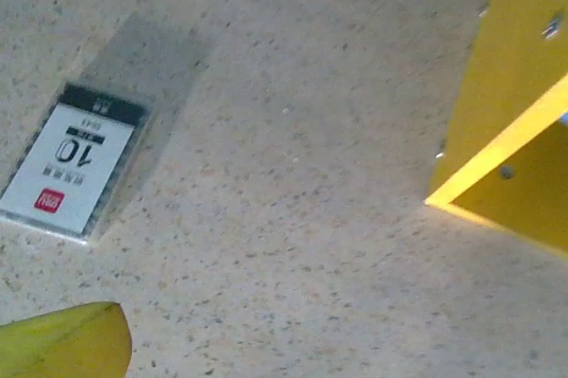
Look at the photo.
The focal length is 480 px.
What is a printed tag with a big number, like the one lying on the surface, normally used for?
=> Showing a product's price
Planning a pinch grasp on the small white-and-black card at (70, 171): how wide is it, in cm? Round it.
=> 5 centimetres
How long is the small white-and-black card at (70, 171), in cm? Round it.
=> 8 centimetres
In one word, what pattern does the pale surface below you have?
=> Speckled
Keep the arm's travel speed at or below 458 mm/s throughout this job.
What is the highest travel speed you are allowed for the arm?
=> 458 mm/s
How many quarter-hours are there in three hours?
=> There are 12 quarter-hours in three hours.
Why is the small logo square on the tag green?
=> The logo square on the tag isn't green; it is red.
